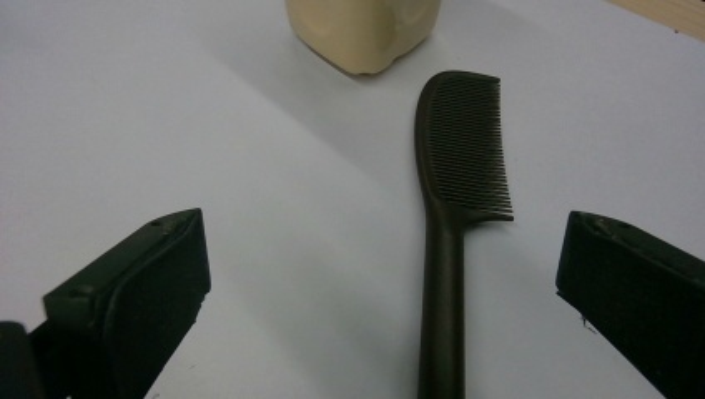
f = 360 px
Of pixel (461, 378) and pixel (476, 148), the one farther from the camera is pixel (476, 148).
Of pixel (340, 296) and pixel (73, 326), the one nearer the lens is pixel (73, 326).
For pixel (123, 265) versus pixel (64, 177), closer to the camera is pixel (123, 265).
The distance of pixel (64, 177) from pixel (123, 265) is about 191mm.
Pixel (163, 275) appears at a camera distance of 68mm.
